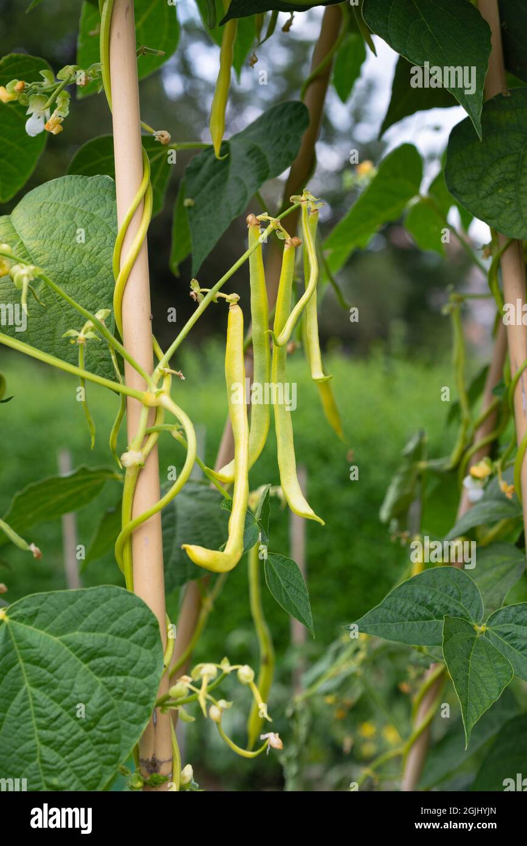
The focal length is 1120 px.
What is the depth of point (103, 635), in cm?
47.6
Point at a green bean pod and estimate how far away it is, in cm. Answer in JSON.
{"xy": [281, 409], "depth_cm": 51.5}
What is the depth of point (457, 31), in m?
0.541
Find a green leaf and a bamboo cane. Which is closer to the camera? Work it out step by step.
Green leaf: at (239, 173), depth ≈ 65.1 cm
Bamboo cane: at (465, 503), depth ≈ 74.9 cm
Depths: 65.1 < 74.9
Closer: green leaf
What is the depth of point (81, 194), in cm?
53.0
